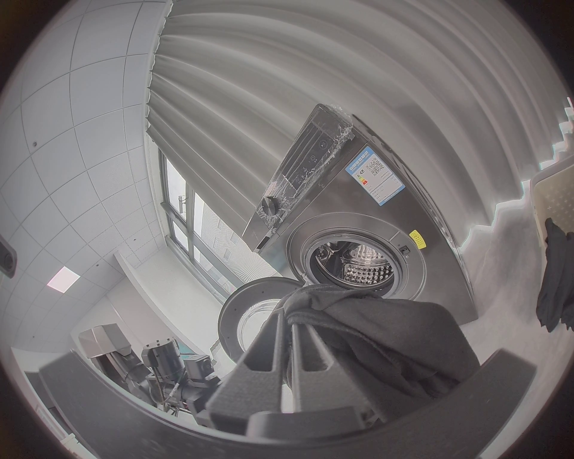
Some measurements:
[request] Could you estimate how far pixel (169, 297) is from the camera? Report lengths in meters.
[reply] 2.895
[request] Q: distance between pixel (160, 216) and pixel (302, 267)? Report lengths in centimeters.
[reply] 353.9
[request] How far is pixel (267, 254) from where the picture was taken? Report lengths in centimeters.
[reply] 63.4
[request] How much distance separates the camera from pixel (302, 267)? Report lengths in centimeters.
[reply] 57.7
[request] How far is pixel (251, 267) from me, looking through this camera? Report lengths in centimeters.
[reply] 228.2
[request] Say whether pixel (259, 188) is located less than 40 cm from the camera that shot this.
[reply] No
